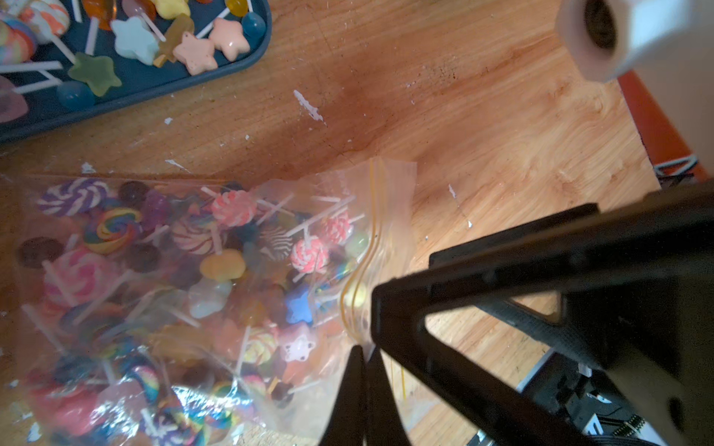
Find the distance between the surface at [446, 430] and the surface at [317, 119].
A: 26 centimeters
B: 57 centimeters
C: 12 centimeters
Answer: A
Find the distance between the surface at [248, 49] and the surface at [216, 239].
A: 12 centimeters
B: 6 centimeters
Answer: A
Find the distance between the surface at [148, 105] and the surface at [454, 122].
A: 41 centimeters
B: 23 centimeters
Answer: B
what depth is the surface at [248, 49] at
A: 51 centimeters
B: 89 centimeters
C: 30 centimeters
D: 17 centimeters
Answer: D
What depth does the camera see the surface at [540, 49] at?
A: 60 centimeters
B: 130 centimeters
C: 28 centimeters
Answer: C
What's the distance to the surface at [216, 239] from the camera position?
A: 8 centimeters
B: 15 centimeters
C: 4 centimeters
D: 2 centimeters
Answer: B
